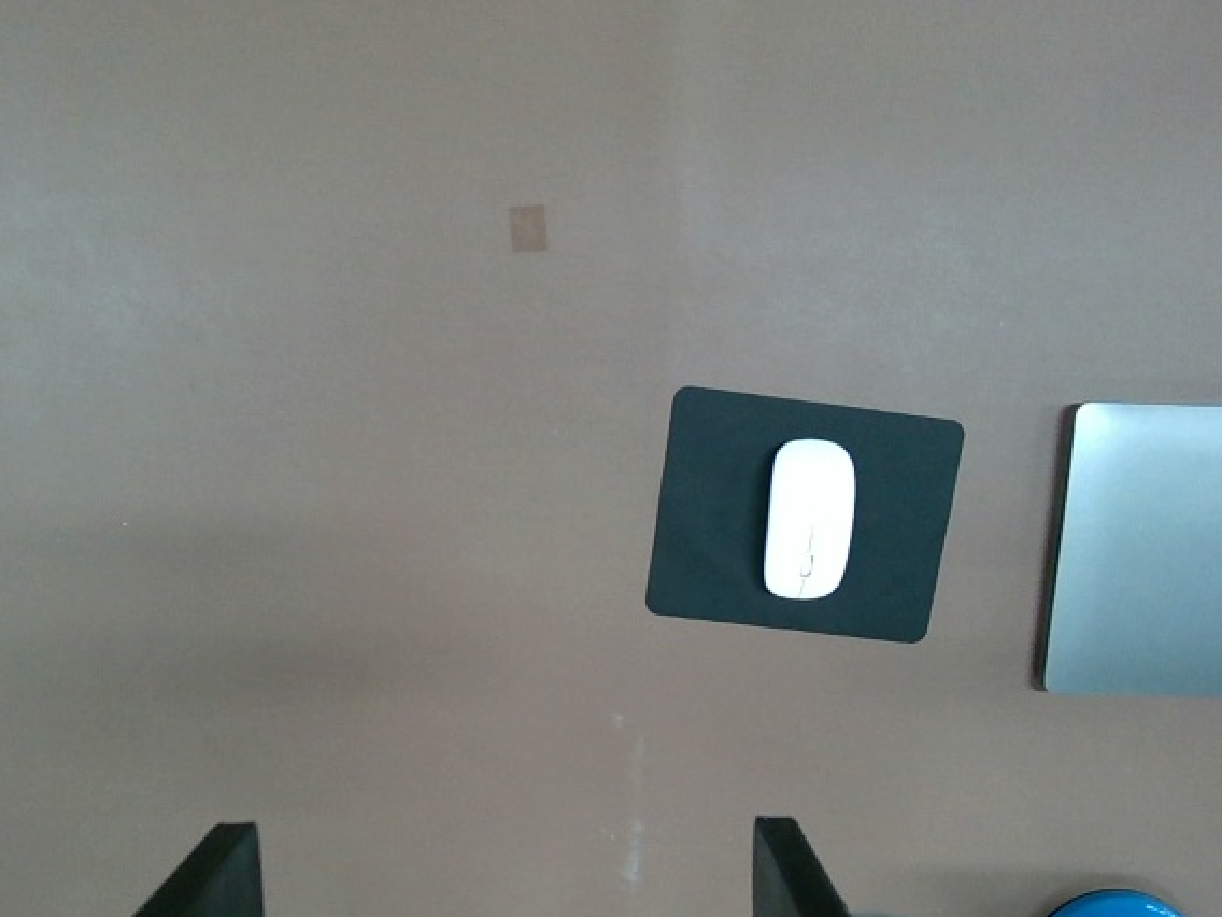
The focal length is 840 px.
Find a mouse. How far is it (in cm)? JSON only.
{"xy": [812, 468], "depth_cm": 57.5}
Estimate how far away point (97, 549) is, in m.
0.581
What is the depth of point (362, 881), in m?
0.622
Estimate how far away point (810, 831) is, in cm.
62.4
